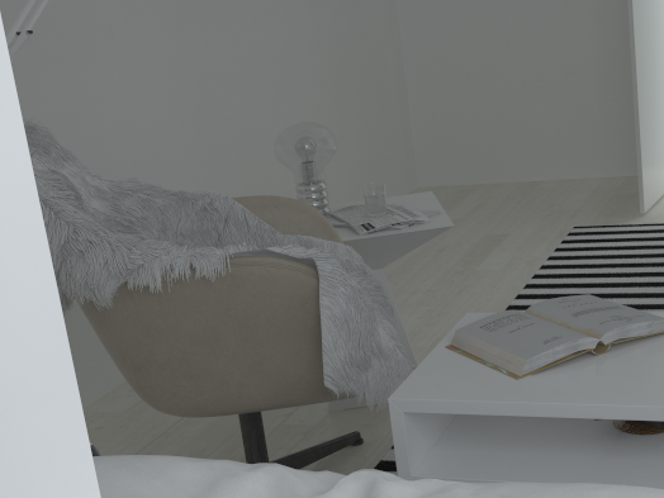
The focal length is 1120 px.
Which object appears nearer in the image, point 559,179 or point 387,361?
point 387,361

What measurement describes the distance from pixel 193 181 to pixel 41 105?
87 centimetres

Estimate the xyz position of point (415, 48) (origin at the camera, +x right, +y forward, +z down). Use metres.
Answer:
(0.45, 6.15, -1.08)

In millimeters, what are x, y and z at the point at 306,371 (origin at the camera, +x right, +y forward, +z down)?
(-55, 2356, 259)

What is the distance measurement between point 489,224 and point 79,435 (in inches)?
194

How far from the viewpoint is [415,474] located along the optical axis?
1.85m

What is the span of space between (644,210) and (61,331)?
4.86 meters

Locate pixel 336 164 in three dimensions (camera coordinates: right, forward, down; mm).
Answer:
(21, 5329, -399)

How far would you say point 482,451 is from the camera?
6.25 ft

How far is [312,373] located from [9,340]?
6.74ft

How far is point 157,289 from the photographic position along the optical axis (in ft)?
7.18

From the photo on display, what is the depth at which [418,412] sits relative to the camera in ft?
5.94

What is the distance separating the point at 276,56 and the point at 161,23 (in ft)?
2.91

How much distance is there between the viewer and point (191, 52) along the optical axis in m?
4.17

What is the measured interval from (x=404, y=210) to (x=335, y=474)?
7.79 ft

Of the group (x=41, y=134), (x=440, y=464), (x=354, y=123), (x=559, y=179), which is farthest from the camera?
(x=559, y=179)

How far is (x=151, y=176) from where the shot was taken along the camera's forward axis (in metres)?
3.89

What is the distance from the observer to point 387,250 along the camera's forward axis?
10.1 feet

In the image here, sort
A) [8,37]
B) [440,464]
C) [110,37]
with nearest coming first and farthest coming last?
[440,464] < [8,37] < [110,37]

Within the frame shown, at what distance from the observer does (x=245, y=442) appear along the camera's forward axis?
2.67m

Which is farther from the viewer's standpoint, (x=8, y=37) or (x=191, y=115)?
(x=191, y=115)

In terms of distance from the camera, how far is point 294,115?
4.93m
